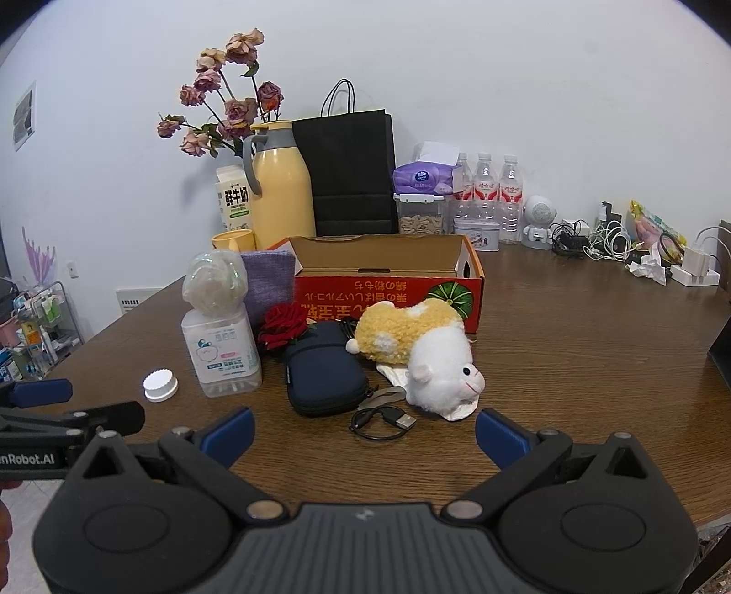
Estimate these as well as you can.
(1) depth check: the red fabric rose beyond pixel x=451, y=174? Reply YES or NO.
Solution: NO.
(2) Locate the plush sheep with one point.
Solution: x=421, y=352
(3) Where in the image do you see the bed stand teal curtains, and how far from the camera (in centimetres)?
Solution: Not in the image.
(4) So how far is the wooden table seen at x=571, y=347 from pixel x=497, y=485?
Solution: 36.1 cm.
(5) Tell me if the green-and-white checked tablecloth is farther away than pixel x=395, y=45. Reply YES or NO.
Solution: No green-and-white checked tablecloth in view.
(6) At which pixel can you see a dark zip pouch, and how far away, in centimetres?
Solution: x=327, y=375, 29.6 cm
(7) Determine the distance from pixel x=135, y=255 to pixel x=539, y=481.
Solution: 145.0 cm.
